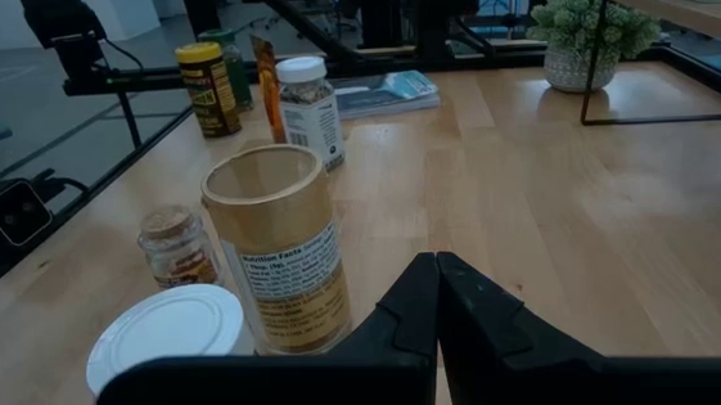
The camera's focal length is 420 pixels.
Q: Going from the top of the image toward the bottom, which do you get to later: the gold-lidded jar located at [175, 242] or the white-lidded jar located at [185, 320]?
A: the white-lidded jar
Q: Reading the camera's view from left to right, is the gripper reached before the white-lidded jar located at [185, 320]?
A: no
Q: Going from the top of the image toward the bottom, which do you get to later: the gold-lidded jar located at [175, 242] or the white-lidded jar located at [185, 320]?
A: the white-lidded jar
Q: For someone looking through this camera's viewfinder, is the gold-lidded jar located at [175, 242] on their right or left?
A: left
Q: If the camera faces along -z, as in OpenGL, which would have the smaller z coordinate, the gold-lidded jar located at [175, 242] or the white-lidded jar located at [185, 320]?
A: the gold-lidded jar
